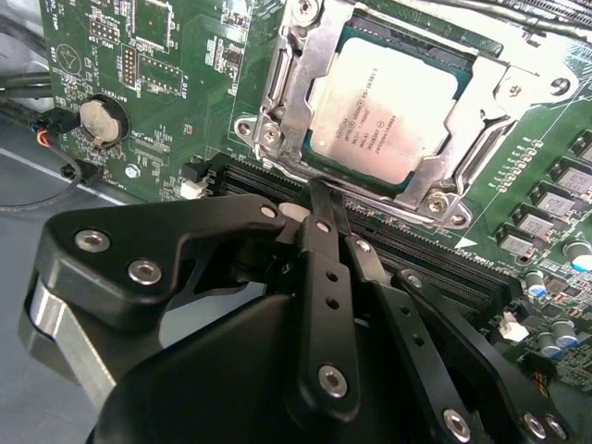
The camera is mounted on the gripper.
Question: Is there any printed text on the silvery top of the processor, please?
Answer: Yes, there is printed text on the processor's silvery top.

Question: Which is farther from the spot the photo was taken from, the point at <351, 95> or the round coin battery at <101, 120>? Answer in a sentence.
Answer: Ranking the point at <351, 95> and the round coin battery at <101, 120> by depth, the farther comes out as the round coin battery at <101, 120>.

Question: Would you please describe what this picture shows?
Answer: A black robotic gripper with metal screws is held over a green computer motherboard that has a silvery processor in a metal frame, long black memory slots and various small components.

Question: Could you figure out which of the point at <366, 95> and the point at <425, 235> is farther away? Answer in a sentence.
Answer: Out of the point at <366, 95> and the point at <425, 235>, the one further from the camera is the point at <425, 235>.

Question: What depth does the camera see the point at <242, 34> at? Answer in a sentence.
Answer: The z-distance from the camera to the point at <242, 34> is 133 millimeters.

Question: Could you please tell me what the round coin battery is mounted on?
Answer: The round coin battery is mounted on the green circuit board.

